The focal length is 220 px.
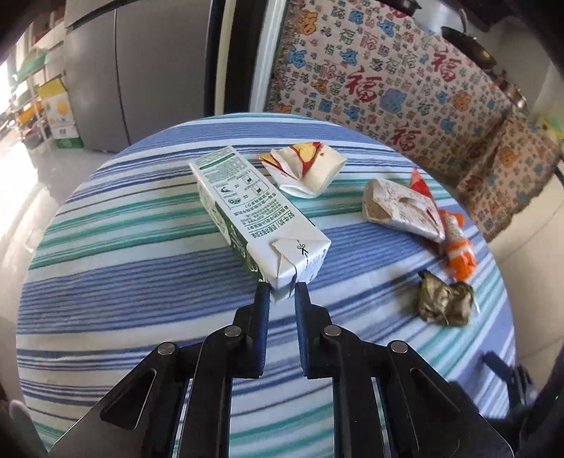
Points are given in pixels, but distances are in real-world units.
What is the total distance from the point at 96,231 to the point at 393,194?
0.272m

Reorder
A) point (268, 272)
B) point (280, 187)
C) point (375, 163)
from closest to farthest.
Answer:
1. point (268, 272)
2. point (280, 187)
3. point (375, 163)

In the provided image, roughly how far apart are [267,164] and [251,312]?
6.13 inches

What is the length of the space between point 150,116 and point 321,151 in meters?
0.762

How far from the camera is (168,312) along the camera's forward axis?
11.7cm

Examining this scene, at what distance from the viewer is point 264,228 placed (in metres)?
0.124

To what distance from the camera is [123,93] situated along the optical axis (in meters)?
0.536

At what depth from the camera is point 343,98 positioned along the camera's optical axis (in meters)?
0.594

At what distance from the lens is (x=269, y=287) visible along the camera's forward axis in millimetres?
120

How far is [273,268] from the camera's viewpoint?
111 millimetres

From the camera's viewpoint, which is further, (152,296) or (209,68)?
(209,68)

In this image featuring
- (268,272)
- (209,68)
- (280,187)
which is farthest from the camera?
(209,68)

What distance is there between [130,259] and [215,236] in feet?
0.232

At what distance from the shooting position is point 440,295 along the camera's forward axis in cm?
13.7

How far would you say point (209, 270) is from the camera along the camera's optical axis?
14.2 cm

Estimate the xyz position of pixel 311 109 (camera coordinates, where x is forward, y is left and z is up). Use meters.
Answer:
(0.648, -0.111, 0.386)

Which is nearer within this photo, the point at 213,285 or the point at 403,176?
the point at 213,285

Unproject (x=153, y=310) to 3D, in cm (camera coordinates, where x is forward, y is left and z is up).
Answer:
(11.6, 8.2, -5.7)

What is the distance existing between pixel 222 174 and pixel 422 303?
0.191 meters

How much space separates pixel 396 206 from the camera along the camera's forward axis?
170 mm

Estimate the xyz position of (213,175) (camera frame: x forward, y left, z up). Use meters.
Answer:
(0.145, 0.046, 0.034)

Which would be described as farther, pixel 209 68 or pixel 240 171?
pixel 209 68

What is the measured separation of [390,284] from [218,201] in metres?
0.153
